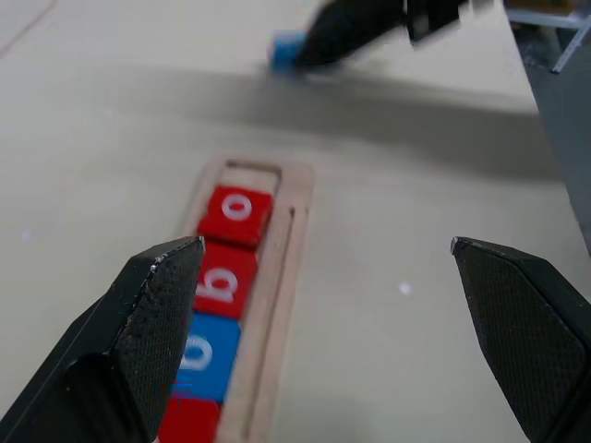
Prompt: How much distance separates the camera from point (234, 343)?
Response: 14.5 centimetres

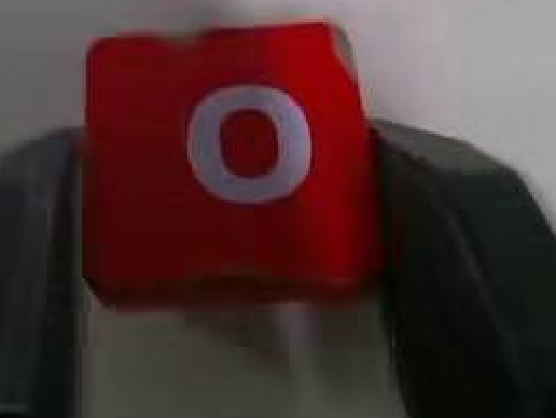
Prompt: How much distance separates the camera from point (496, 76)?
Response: 10.7 centimetres

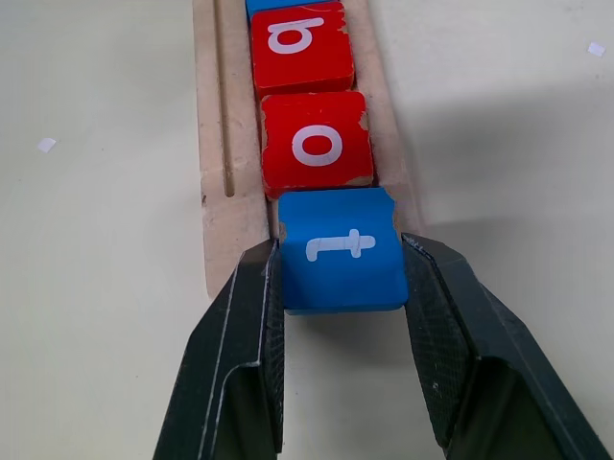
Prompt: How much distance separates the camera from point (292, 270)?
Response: 9.2 centimetres

